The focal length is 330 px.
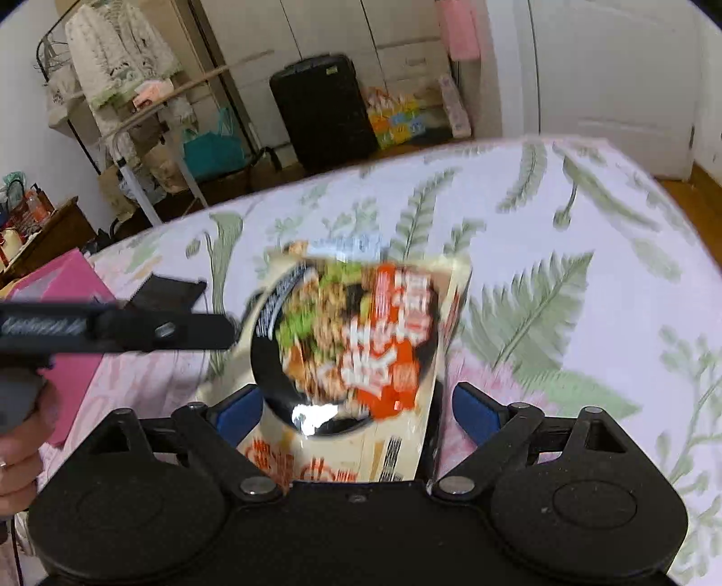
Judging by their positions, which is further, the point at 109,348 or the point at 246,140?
the point at 246,140

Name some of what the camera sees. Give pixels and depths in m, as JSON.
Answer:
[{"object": "pink box", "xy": [75, 280], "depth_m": 0.274}, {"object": "black suitcase", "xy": [323, 107], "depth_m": 1.234}]

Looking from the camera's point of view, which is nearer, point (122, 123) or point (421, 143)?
point (122, 123)

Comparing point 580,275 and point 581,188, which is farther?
point 581,188

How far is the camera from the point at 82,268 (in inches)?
11.20

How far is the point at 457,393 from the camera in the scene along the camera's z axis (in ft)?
0.408

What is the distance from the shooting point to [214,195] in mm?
1351

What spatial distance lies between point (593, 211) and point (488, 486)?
10.89 inches

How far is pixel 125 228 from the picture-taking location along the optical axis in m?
1.545

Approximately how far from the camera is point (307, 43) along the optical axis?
115.5 centimetres

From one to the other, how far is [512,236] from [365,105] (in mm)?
1406

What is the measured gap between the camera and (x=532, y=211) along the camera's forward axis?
0.812 feet

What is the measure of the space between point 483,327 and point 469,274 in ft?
0.145

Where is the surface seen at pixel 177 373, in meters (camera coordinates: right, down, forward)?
(-0.147, 0.051, 0.245)

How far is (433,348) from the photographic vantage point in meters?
0.162

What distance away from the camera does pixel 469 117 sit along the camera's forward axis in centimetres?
132.9

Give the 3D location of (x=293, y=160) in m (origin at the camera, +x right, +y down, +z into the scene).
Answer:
(-0.329, -0.787, 1.602)

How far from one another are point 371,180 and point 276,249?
139 mm
